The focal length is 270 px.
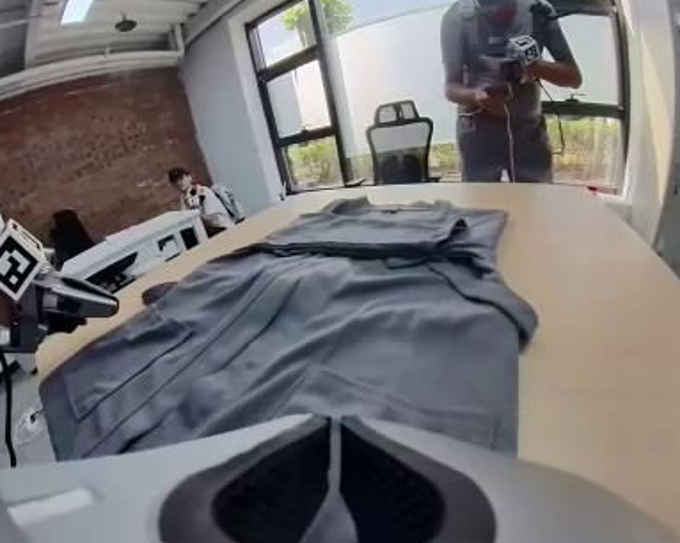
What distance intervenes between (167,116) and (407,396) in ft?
13.424

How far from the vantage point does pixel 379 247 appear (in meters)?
0.389

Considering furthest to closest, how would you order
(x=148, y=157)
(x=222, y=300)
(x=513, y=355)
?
(x=148, y=157)
(x=222, y=300)
(x=513, y=355)

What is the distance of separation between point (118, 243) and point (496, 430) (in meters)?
1.631

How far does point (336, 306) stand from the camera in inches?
12.07

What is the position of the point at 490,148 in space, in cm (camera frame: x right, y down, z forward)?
(65.8, -54.6, 103.3)

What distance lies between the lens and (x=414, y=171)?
1940mm

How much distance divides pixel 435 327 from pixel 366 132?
2.111 metres

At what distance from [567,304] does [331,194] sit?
2.714ft

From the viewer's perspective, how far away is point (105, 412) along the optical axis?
7.95 inches

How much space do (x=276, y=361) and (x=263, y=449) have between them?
0.172 metres

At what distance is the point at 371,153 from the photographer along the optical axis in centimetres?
204.4

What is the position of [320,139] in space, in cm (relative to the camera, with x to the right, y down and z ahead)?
(-21.5, -148.1, 283.2)

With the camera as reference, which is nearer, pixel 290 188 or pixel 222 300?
pixel 222 300

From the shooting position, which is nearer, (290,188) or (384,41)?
(384,41)

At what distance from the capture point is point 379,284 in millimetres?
324

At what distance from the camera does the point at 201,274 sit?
451mm

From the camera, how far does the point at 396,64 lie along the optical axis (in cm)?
210.5

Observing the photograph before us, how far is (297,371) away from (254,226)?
61.3 cm

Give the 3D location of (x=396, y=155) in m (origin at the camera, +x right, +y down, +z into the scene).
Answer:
(0.437, -0.900, 1.964)

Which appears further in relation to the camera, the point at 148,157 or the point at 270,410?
the point at 148,157

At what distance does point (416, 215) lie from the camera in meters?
0.558

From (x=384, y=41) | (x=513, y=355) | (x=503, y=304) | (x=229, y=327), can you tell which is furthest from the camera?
(x=384, y=41)
